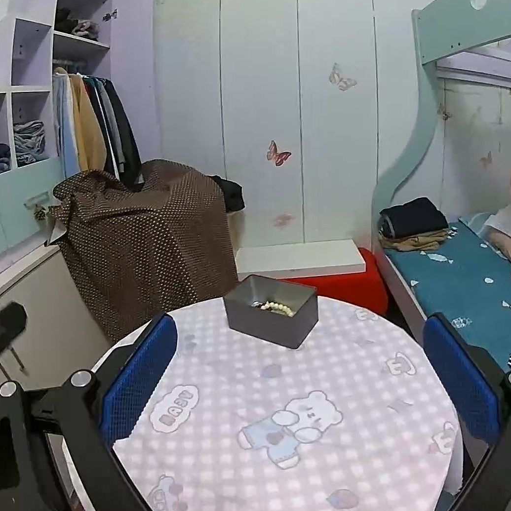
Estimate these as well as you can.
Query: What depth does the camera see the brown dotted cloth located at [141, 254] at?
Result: 84.6 cm
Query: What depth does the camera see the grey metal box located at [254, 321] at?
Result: 48.8 cm
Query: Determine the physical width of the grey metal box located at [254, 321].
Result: 16.4 cm
